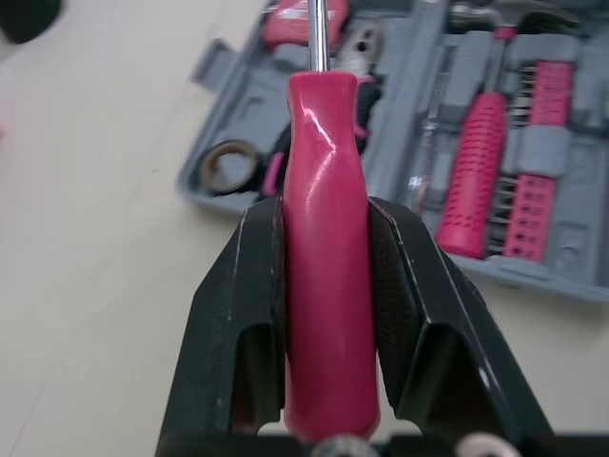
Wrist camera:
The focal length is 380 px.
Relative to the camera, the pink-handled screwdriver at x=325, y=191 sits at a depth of 8.3 cm.
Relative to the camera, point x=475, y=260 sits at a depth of 17.6 cm.
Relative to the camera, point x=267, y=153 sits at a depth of 23.8 cm.
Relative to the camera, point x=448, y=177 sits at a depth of 20.5 cm.
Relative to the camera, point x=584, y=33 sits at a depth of 22.5 cm.
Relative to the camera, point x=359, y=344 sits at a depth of 7.4 cm.
